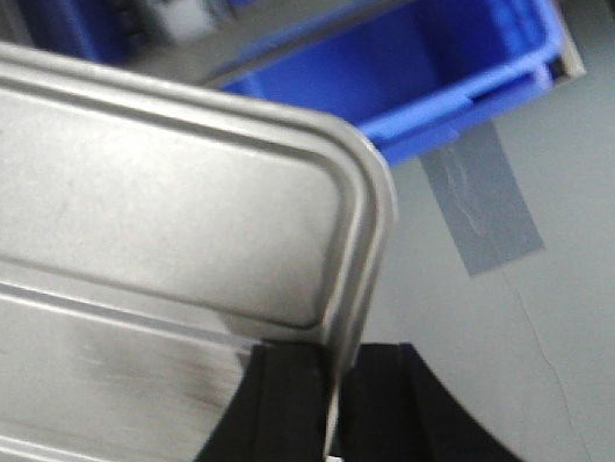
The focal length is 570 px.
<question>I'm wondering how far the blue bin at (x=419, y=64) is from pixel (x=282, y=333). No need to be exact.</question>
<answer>about 30 in</answer>
